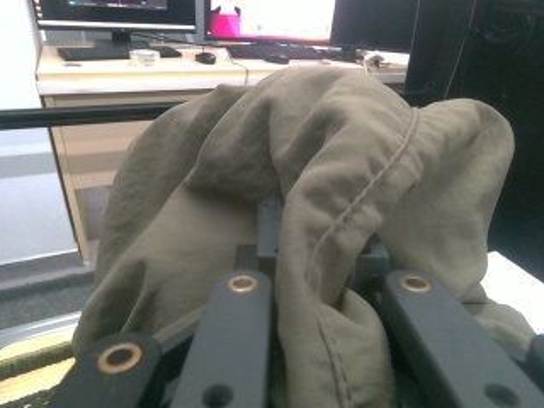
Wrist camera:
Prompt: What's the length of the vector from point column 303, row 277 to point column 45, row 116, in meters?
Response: About 1.008 meters, straight-line.

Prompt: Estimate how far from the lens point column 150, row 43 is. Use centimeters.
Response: 157.1 centimeters, roughly.

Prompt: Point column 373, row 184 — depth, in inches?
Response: Its depth is about 3.2 inches.

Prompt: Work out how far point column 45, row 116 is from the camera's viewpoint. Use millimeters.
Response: Somewhere near 881 millimeters.

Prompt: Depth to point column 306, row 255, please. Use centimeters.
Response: Around 7.4 centimeters.

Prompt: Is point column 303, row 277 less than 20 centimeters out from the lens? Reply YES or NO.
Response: YES

